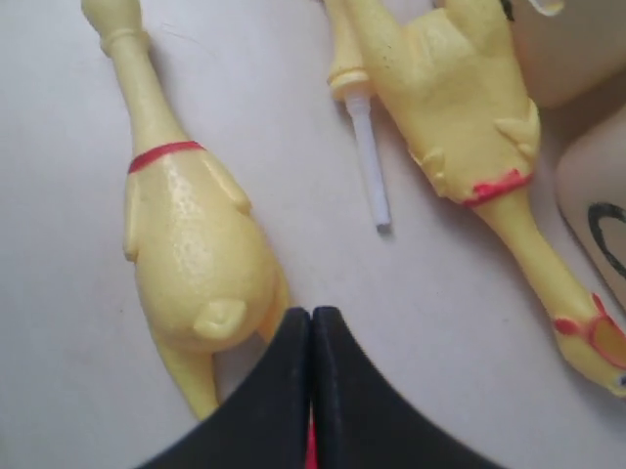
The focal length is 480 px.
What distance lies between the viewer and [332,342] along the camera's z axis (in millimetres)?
96

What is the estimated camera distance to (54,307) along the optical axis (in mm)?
331

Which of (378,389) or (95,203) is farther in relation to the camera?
(95,203)

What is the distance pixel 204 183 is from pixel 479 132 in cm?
17.6

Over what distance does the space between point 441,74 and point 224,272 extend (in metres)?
0.182

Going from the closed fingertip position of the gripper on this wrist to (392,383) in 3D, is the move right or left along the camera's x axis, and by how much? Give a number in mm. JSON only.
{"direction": "right", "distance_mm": 57}

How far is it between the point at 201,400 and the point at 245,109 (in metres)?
0.208

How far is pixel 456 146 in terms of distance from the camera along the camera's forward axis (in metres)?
0.315

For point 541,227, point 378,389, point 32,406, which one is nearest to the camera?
point 378,389

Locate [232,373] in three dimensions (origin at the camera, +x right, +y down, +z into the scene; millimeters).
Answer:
(-53, 109, 328)

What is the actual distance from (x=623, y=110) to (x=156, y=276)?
0.301 m

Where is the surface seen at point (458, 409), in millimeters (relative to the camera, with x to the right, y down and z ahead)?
(102, 137, 337)

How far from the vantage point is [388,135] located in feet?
1.233

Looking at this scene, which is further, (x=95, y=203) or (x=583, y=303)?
(x=95, y=203)

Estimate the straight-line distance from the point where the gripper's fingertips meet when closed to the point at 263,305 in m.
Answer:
0.153

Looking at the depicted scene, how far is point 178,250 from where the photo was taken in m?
0.260

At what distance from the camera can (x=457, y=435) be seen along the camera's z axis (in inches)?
13.12

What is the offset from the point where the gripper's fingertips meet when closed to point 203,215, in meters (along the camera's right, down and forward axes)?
(-0.059, -0.030, 0.147)

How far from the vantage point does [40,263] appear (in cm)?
33.6

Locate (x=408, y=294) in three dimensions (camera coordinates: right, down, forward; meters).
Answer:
(0.071, 0.060, 0.352)

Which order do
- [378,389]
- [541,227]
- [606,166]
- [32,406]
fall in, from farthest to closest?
[541,227] → [32,406] → [606,166] → [378,389]

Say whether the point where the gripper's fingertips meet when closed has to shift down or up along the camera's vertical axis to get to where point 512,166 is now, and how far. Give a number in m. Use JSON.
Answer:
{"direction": "up", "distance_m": 0.061}

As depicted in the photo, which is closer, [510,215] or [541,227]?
[510,215]

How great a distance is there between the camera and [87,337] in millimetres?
329

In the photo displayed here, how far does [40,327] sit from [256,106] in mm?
218

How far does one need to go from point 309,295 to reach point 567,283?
17.2cm

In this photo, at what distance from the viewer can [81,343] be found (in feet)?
1.077
